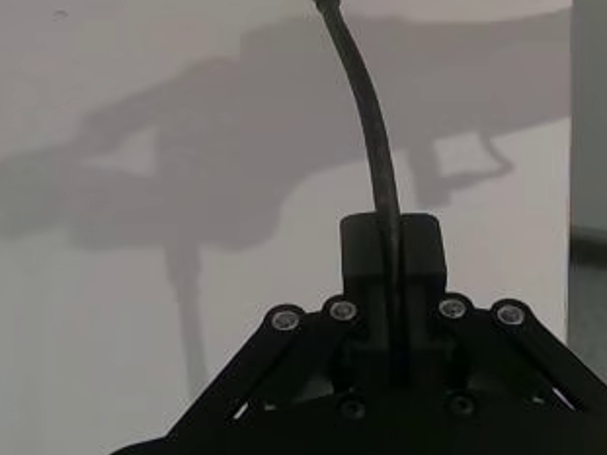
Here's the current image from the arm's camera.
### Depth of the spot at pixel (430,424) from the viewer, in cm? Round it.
Approx. 11 cm.

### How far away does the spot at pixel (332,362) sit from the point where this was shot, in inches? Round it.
Approx. 6 in.

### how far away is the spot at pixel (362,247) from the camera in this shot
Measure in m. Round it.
Approx. 0.16 m.

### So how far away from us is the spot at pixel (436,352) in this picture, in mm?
Approx. 143 mm.

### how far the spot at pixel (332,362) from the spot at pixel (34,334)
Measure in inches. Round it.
Approx. 6 in.

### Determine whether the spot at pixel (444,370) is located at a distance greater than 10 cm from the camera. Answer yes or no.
Yes.

